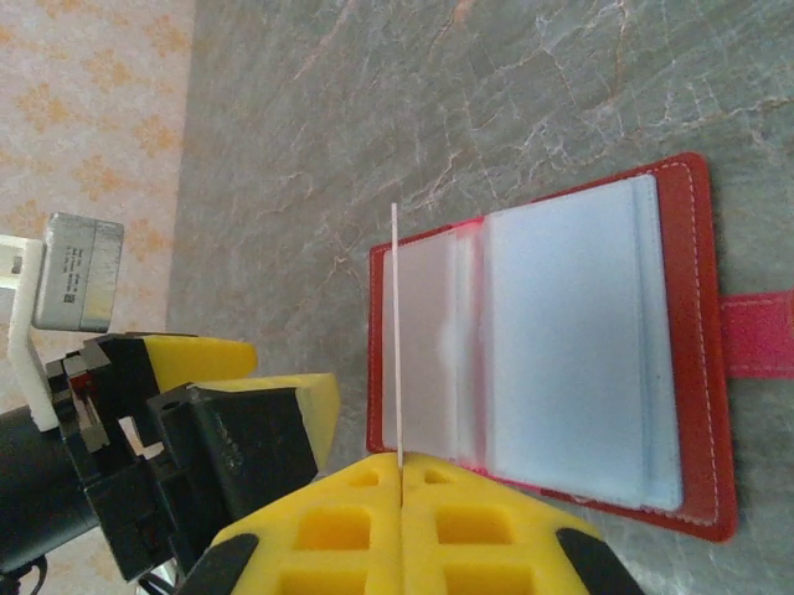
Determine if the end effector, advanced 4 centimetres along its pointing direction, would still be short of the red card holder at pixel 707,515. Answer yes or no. no
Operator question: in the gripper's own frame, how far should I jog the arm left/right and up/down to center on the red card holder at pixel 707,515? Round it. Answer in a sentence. To line the gripper up with the red card holder at pixel 707,515 in its own frame, it should move 8 centimetres right and 3 centimetres down.
